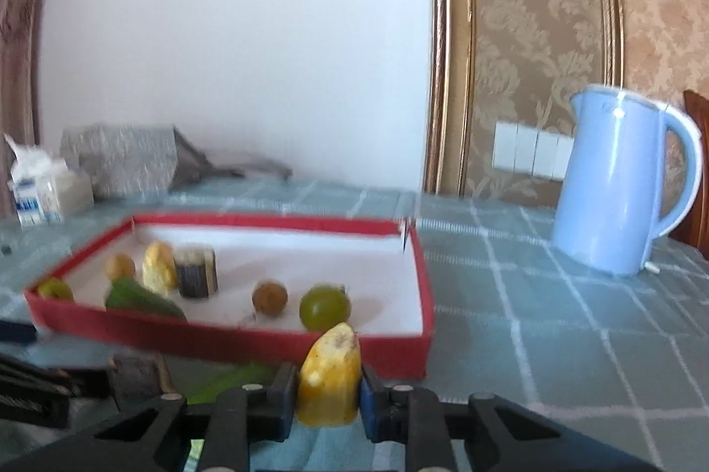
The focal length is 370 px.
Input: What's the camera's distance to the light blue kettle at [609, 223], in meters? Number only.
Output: 0.357
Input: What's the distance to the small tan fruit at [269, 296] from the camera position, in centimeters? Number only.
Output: 26.9
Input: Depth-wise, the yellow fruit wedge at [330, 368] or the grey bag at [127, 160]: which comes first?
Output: yellow fruit wedge
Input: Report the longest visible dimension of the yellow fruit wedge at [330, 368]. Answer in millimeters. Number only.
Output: 36
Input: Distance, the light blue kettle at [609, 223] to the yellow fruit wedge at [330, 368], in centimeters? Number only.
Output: 43.5
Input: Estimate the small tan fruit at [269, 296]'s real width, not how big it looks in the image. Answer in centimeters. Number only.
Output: 2.6
